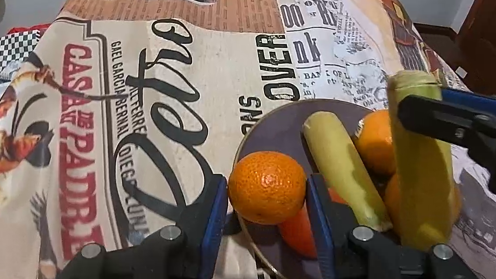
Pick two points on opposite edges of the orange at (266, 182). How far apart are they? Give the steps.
Physical size ≈ 3.2 cm
Opposite edges: (265, 224), (268, 151)
Apparent size = √((268 - 265)² + (224 - 151)²) = 73 px
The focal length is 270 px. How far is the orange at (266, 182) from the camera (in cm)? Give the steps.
Distance from the camera = focal length × physical size / apparent size = 270 × 3.2 / 73 = 11.8 cm
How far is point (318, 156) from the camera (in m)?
0.215
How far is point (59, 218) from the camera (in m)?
0.147
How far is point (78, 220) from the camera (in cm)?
16.3
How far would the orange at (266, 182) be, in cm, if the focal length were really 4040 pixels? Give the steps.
Distance from the camera = focal length × physical size / apparent size = 4040 × 3.2 / 73 = 177.1 cm
